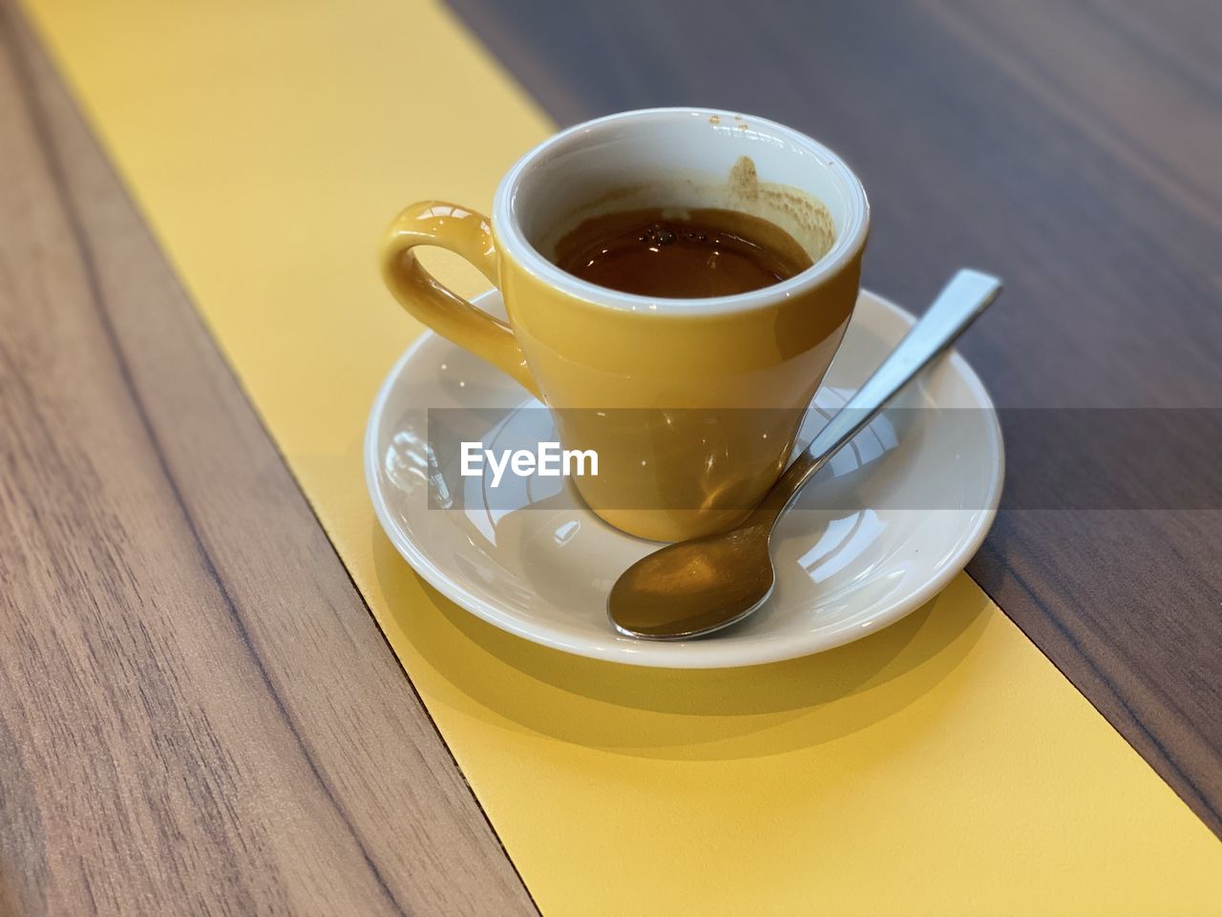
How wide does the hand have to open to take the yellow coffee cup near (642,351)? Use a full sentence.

A grasp on the yellow coffee cup near (642,351) requires a jaw opening of about 7 cm.

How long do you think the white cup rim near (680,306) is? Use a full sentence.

Lengthwise, the white cup rim near (680,306) comes in at around 6 cm.

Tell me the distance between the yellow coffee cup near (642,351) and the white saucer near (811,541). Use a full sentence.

In the real scene, the yellow coffee cup near (642,351) and the white saucer near (811,541) are separated by 5 cm, point to point.

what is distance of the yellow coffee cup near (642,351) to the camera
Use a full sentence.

The yellow coffee cup near (642,351) is at a depth of 28 cm.

